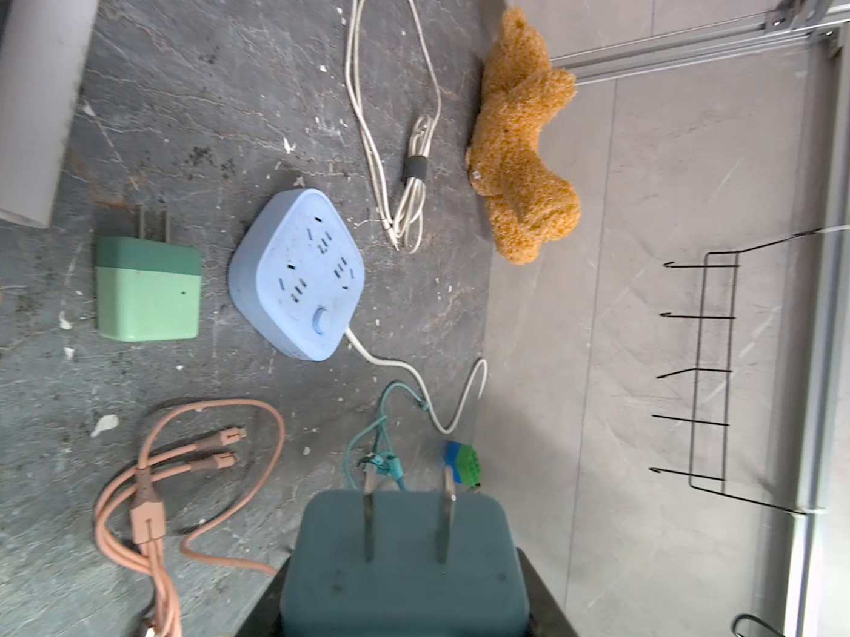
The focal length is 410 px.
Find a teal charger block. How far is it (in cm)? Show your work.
Location: (404, 629)
Edges: (281, 608), (529, 608)
Apparent size = 529 − 281 = 248 px
Actual size ≈ 4.3 cm
Depth = focal length × actual size ÷ apparent size = 410 × 4.3 ÷ 248 = 7.1 cm
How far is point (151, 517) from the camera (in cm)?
21.4
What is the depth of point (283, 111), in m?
0.288
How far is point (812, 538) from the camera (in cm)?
55.1
